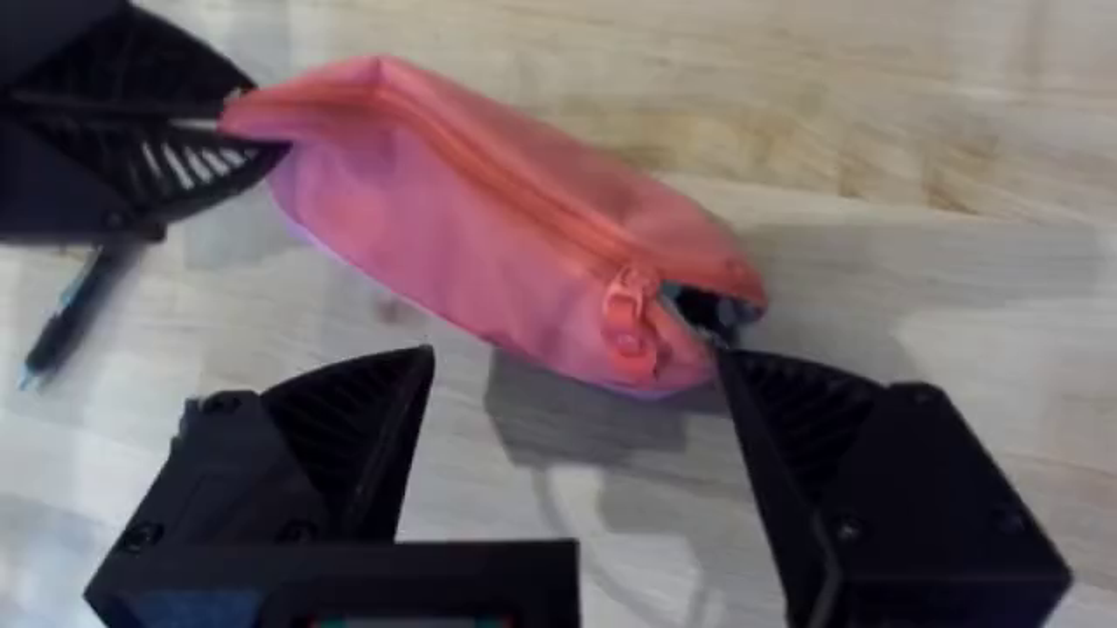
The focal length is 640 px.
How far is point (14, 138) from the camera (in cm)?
19.7
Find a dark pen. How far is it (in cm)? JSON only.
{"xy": [79, 302], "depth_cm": 34.5}
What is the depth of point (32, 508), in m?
0.36
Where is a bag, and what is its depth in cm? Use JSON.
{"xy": [501, 224], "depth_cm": 21.9}
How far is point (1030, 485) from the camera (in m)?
0.26
